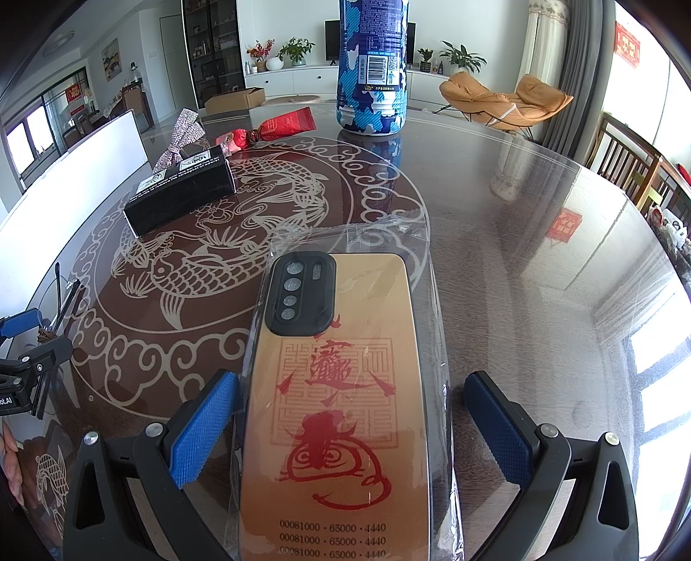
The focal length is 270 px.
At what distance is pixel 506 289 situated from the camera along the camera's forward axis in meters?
0.148

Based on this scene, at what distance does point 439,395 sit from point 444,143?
0.308m

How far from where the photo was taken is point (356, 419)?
0.090 m

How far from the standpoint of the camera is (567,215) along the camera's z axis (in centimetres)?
20.8

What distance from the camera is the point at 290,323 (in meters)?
0.117

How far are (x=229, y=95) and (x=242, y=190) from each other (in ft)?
9.683

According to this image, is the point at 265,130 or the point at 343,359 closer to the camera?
the point at 343,359

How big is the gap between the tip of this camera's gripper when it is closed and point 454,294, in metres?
0.073

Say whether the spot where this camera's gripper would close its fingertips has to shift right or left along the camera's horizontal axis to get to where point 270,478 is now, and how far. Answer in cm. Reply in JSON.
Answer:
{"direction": "left", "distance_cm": 2.9}

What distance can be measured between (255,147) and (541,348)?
0.347 metres

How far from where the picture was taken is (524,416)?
6.9 cm

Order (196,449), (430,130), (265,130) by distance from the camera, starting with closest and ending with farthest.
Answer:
(196,449) → (265,130) → (430,130)

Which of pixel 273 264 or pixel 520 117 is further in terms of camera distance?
pixel 520 117

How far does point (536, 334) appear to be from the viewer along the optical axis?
0.129m

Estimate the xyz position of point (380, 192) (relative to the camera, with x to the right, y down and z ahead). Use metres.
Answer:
(0.026, -0.086, 0.207)

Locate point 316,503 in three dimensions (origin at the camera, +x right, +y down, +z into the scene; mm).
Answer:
(-11, 69, 69)

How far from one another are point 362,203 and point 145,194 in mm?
187

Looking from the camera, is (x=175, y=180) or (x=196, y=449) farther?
(x=175, y=180)

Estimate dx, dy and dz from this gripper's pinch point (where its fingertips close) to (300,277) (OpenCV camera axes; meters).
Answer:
(-0.026, -0.046, 0.005)

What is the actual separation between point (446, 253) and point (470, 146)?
233mm

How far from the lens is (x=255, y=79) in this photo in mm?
2099

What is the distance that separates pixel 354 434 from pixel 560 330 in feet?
0.469

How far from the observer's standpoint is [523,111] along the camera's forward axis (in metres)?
1.137

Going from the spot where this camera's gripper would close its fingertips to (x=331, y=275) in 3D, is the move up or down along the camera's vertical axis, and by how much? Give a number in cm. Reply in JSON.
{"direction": "up", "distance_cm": 4.7}

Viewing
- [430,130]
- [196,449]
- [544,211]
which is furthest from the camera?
[430,130]

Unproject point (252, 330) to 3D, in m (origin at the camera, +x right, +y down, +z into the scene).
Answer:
(-0.050, 0.018, 0.131)

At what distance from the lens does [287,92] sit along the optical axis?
221.1 centimetres
